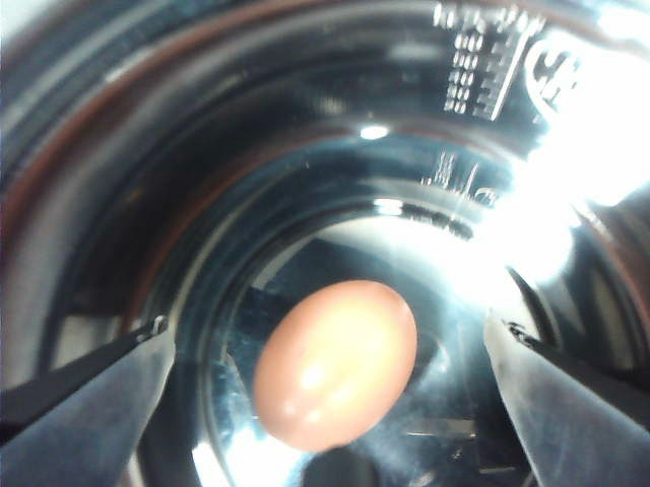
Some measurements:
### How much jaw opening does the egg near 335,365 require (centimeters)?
4.3

